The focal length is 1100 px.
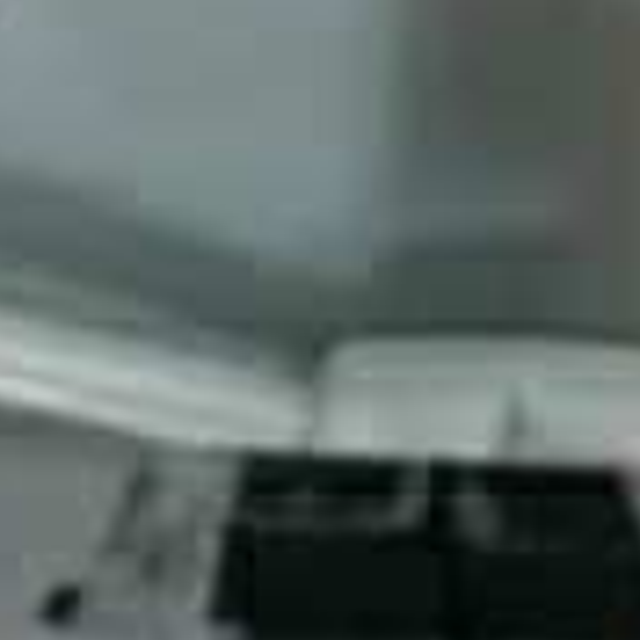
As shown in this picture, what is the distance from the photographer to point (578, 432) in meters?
0.07

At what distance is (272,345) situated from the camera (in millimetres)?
87

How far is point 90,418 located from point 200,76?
0.03 meters

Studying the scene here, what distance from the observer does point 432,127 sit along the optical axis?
3.15 inches

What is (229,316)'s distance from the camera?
0.285ft

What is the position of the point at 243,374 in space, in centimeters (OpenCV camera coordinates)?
(-0.6, 0.4, 8.2)

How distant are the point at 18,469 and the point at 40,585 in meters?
0.01

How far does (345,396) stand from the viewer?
78 millimetres

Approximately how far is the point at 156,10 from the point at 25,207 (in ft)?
0.06

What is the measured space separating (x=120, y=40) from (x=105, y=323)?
0.070 feet

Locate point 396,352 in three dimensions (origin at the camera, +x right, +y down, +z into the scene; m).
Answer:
(0.006, 0.002, 0.082)

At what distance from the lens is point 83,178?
84 mm

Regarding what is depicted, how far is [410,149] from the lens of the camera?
0.08m

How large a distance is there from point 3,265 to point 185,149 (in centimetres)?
1.7

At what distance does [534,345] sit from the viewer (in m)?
0.08

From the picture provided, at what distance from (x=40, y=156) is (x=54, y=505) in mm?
31

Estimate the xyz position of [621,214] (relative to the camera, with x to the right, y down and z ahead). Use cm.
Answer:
(2.2, -0.8, 8.1)

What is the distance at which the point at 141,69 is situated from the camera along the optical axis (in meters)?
0.08
